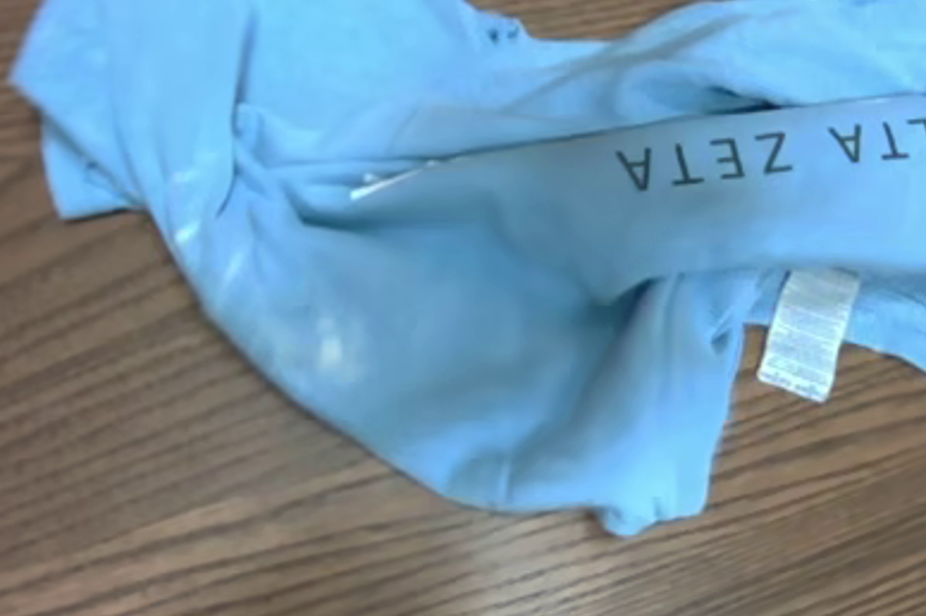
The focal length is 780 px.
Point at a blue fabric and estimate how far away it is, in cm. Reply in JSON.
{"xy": [488, 216], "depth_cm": 23.8}
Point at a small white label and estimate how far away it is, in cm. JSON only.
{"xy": [805, 335], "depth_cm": 27.2}
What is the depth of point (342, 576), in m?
0.228
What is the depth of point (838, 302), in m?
0.277
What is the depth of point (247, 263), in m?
0.231
